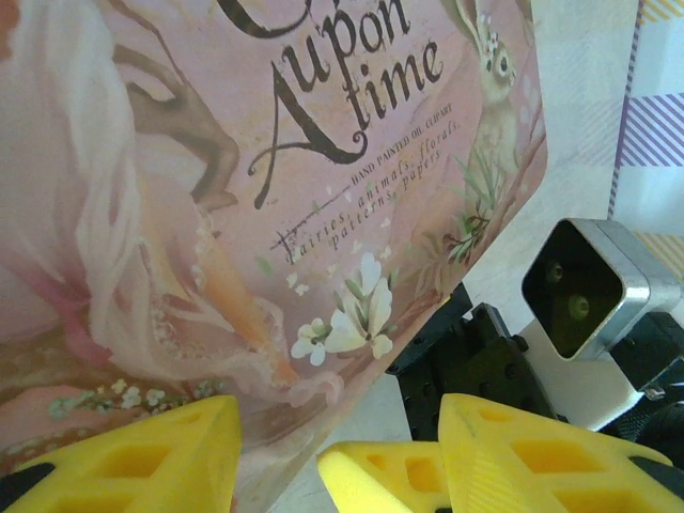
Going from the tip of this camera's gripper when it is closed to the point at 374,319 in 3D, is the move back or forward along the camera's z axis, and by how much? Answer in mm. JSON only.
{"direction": "forward", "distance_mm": 29}

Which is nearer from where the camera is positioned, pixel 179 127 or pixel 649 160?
pixel 179 127

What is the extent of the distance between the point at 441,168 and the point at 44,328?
0.111 metres

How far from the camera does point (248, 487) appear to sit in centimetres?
10.2

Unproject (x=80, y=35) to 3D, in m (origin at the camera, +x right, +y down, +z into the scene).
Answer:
(-0.039, -0.034, 0.064)

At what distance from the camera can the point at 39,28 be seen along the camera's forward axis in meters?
0.060

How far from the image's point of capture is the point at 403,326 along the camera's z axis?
0.431 feet

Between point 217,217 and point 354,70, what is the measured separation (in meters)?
0.050

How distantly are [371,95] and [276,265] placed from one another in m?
0.050

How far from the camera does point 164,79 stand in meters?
0.073

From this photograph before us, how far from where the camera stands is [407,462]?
12.9 centimetres

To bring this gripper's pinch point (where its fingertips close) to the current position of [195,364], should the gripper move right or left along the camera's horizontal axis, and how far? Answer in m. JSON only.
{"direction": "left", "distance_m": 0.030}

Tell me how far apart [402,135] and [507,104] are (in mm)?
57

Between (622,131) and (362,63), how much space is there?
0.614m

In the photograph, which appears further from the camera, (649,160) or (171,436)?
(649,160)

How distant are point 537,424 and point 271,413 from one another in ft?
0.199

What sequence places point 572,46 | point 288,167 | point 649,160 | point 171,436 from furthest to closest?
1. point 649,160
2. point 572,46
3. point 288,167
4. point 171,436

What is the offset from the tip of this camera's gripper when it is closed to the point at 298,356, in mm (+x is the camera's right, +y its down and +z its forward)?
(-10, -10, 13)

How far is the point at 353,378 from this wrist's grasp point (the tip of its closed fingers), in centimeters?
2.9

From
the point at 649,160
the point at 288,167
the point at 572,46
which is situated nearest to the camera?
the point at 288,167

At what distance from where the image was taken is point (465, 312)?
0.207m

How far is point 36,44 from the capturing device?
0.061 m

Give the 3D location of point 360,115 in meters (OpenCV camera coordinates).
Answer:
(0.006, -0.036, 0.106)

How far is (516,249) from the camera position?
367 mm

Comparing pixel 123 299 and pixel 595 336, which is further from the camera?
pixel 595 336

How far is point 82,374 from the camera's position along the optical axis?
0.073m

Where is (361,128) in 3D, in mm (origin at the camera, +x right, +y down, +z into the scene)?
(7, -33, 107)
